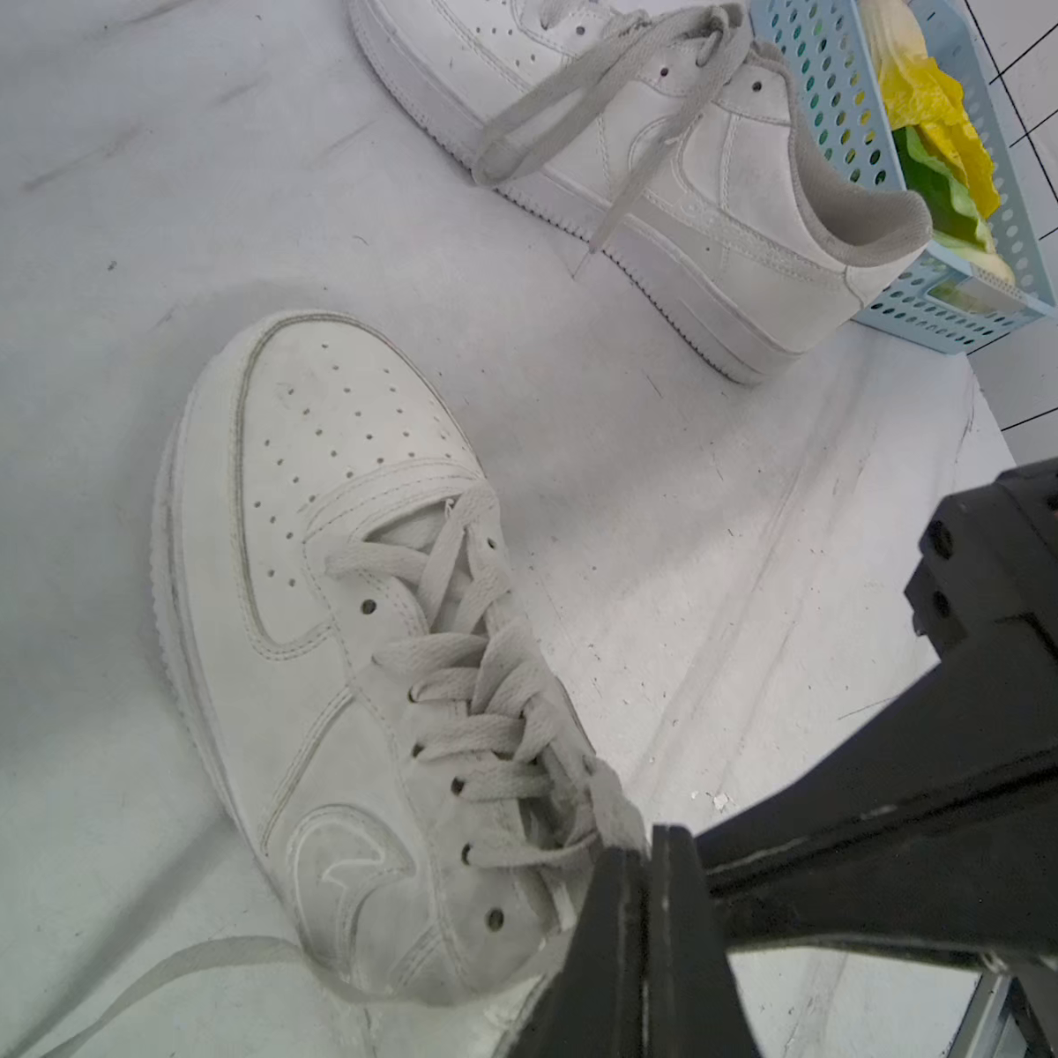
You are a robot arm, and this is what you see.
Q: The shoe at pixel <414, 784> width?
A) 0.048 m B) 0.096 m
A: B) 0.096 m
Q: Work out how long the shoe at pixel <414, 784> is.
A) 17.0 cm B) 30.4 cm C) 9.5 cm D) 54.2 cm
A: A) 17.0 cm
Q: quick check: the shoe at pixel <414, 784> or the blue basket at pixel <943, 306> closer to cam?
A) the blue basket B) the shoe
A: B) the shoe
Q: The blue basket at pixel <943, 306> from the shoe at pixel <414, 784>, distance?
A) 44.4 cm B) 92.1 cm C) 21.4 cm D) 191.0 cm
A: A) 44.4 cm
